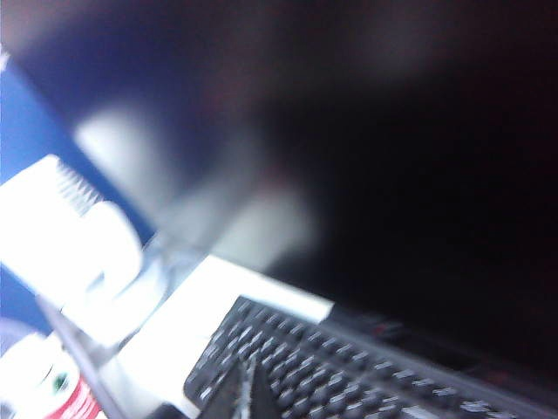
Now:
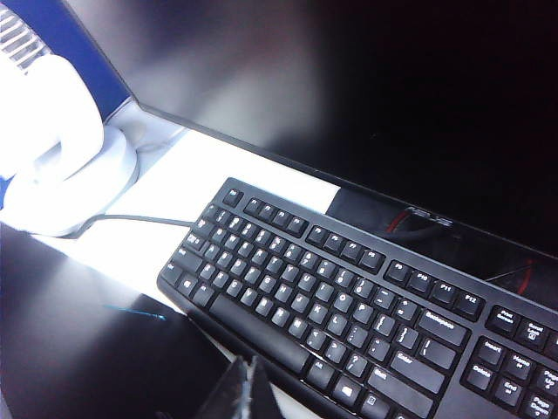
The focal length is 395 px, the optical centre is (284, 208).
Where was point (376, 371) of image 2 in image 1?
out of view
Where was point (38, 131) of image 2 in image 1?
[89, 265]
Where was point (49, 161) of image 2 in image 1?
[95, 287]
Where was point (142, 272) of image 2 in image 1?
[167, 384]
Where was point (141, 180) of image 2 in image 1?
[170, 300]
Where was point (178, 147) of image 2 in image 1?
[201, 268]
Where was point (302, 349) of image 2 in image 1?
out of view
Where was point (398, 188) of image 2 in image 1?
[350, 304]
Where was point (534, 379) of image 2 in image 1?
out of view
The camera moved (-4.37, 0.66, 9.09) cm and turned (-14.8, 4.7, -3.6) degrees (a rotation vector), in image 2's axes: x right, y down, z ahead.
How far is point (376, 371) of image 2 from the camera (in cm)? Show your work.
Match in image 1: out of view, so can't triangulate
Estimated depth ≈ 30.4 cm
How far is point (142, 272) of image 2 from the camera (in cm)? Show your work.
Match in image 1: (167, 384)
Lens distortion: small
Corrected for the turn = (167, 384) rotated by (14.8, -4.7, 3.6) degrees = (134, 267)
Disparity in x = 134 - 142 = -8 px, too small to triangulate
Estimated depth ≈ 45.0 cm
